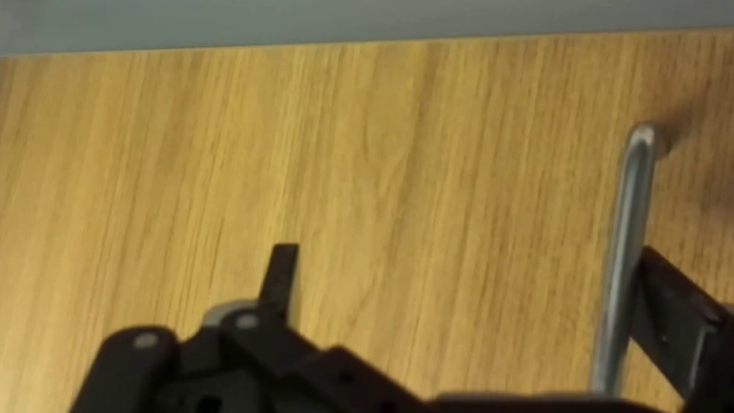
(1) Which lies at the greater depth: the wooden cabinet door at (347, 166) or pixel (143, 289)?
Solution: Pixel (143, 289)
(2) Looking at this photo, what's the depth of pixel (473, 119) in cm?
Solution: About 21.3 cm
(3) Depth of pixel (167, 254) from the viewer in cm?
Solution: About 28.8 cm
(4) Is it pixel (318, 259) or pixel (629, 151) that's closer to the camera?
Solution: Pixel (629, 151)
(5) quick q: pixel (586, 235) under 40 cm from the cam? Return a boolean.
Solution: True
(6) Find the depth of pixel (523, 48). Report lengths in cm.
Solution: About 20.7 cm
